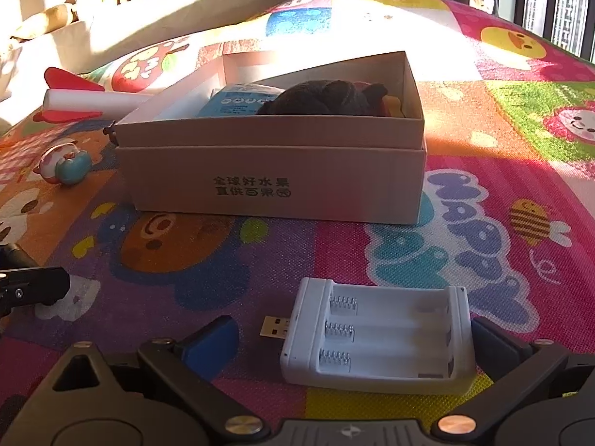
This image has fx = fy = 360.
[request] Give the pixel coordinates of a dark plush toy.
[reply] 326,98
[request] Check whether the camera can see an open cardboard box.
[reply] Yes
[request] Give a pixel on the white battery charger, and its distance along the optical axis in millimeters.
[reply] 377,338, 126 millimeters
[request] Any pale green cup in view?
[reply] No
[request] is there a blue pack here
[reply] Yes
